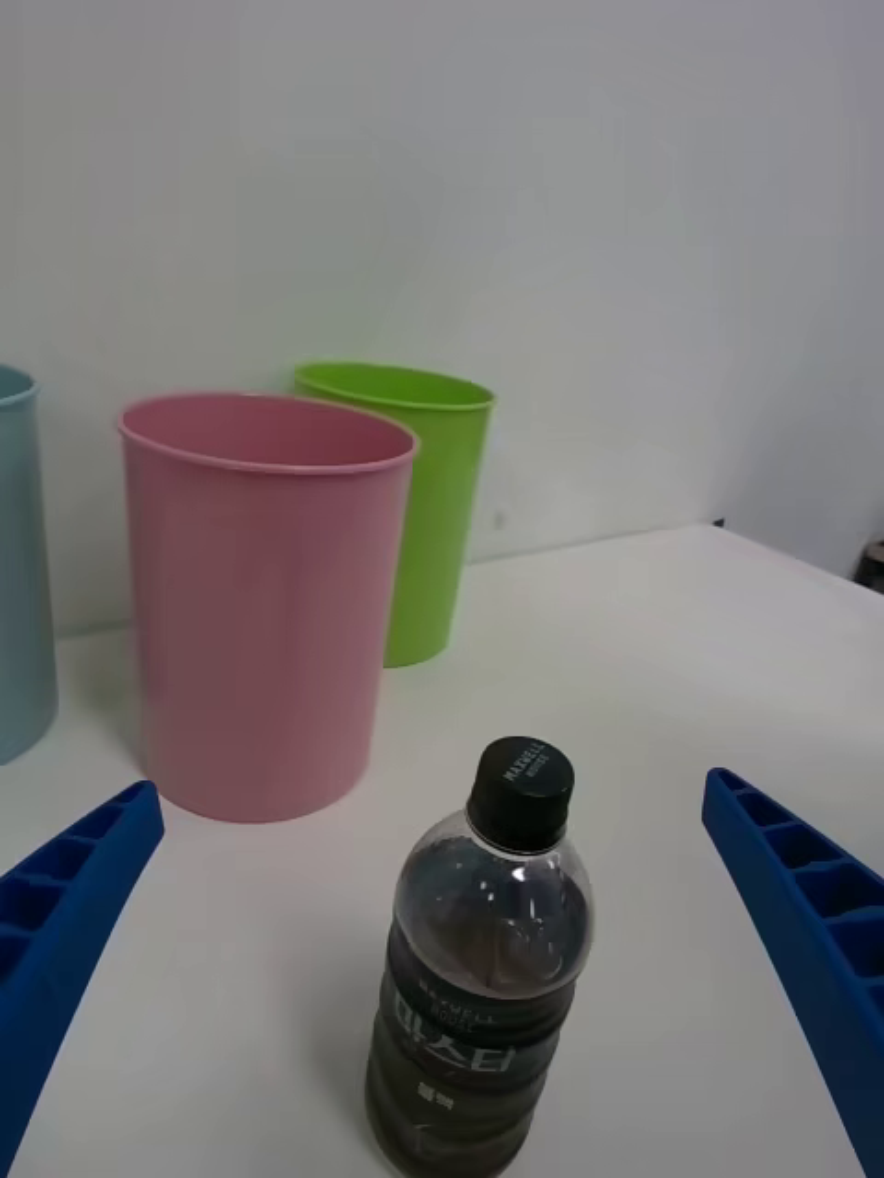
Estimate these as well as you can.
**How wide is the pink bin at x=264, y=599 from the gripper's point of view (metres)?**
0.143

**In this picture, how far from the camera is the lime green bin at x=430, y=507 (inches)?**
21.8

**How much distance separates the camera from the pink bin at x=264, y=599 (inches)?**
14.5

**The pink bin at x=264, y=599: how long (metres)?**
0.270

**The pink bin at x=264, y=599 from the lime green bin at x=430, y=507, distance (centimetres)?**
21.6

